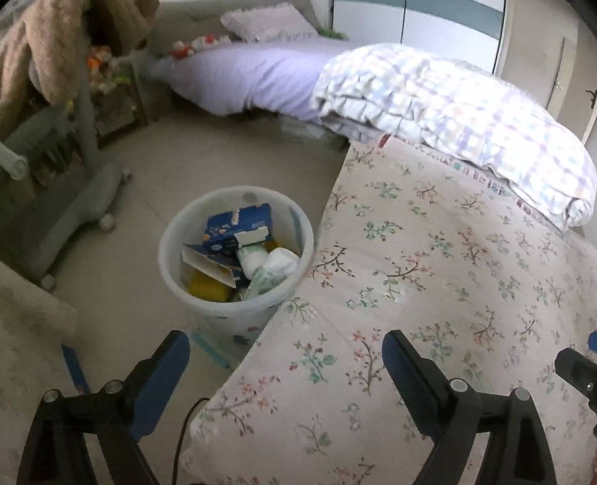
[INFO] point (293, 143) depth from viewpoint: 1016 millimeters
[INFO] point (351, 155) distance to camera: 380 millimeters
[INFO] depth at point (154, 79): 1082 millimeters
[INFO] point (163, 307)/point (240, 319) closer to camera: point (240, 319)
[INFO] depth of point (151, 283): 576 millimeters
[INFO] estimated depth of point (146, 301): 543 millimeters
